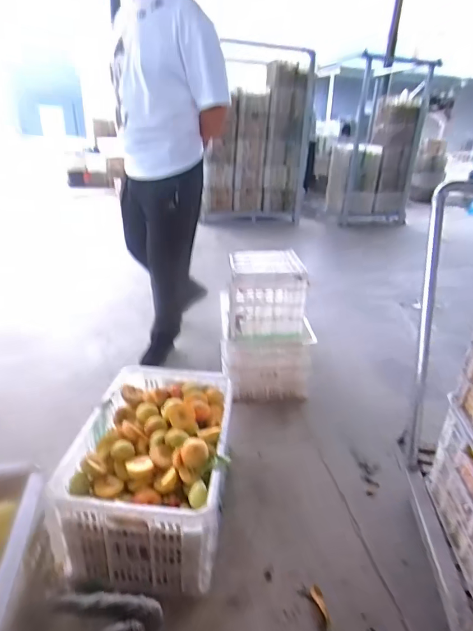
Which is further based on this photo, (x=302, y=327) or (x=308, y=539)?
(x=302, y=327)

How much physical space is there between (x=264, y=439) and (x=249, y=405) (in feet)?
0.480

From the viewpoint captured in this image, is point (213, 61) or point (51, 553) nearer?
point (51, 553)

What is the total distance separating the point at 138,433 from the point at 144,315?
47.53 inches

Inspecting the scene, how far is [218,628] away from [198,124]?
1544mm

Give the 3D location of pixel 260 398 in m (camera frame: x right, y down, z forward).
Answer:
(0.099, 0.343, 1.612)

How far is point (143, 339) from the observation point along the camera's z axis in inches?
77.95

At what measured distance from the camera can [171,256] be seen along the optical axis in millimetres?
1741

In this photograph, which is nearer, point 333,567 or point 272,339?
point 333,567

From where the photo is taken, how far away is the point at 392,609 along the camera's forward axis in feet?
3.052

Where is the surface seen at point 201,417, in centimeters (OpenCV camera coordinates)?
(-9.7, 28.2, 107.4)

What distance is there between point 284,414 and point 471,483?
823mm

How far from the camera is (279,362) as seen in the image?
1572 millimetres

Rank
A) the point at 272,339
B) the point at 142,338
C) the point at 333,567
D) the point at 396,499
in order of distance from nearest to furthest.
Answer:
the point at 333,567 < the point at 396,499 < the point at 272,339 < the point at 142,338

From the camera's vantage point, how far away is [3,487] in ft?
2.043

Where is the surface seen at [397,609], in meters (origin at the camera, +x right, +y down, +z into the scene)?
(0.383, 0.703, 0.928)

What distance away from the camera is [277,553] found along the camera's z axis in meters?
0.989

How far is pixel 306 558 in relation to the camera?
100.1 centimetres

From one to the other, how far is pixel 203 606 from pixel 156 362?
1.114 meters

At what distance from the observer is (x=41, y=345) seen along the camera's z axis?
1.966 meters

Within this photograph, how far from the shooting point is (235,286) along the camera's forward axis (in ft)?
4.824

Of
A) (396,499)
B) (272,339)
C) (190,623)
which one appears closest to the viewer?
(190,623)

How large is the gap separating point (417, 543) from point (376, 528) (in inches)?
6.33
